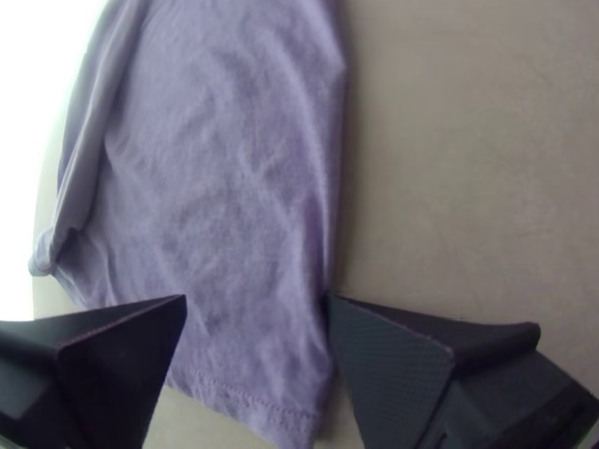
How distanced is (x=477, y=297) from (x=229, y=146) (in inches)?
5.34

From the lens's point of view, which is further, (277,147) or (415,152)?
(277,147)

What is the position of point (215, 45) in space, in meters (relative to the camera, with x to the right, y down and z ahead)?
(-0.051, -0.120, 0.158)

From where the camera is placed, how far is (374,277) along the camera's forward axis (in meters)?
0.111

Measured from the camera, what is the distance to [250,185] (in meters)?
0.136

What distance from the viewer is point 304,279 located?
0.120 meters

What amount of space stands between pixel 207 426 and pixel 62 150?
32.4 centimetres

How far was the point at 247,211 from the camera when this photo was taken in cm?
13.6

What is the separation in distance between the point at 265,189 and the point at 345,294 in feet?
0.195

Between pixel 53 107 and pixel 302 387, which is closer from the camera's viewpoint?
pixel 302 387

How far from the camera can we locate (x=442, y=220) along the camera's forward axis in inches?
4.03

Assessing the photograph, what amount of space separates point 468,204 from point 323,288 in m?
0.069

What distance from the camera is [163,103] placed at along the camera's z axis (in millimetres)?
173

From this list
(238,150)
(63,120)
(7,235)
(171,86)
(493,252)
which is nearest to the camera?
(493,252)

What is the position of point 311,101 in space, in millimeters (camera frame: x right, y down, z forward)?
(7, -57, 125)

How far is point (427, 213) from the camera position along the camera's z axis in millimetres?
105

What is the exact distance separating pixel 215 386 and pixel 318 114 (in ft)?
0.496

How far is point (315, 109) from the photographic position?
124mm

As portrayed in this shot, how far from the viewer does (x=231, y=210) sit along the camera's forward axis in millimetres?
140

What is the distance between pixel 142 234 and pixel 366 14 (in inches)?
7.52

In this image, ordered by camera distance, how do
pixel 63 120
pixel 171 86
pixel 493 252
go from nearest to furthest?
pixel 493 252, pixel 171 86, pixel 63 120

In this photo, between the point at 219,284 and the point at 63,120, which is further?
the point at 63,120

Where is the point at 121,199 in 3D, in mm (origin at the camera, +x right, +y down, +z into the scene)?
(-132, -20, 185)
